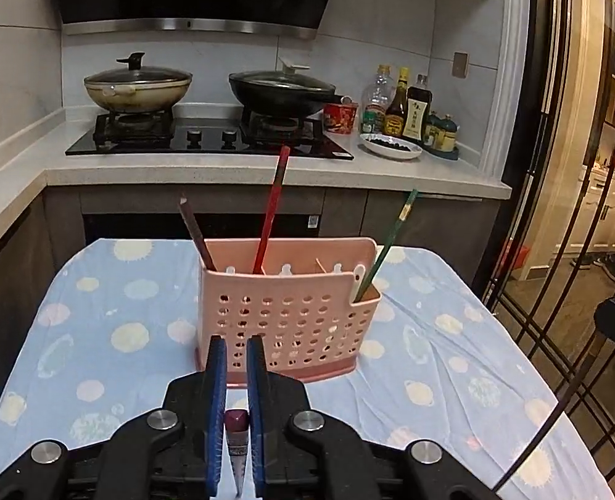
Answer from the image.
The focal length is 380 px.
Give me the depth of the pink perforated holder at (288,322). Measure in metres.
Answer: 0.356 metres
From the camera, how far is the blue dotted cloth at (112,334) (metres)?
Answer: 0.403 metres
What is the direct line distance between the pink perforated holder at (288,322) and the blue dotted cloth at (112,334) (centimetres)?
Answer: 22.0 centimetres
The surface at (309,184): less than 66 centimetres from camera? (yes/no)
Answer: no
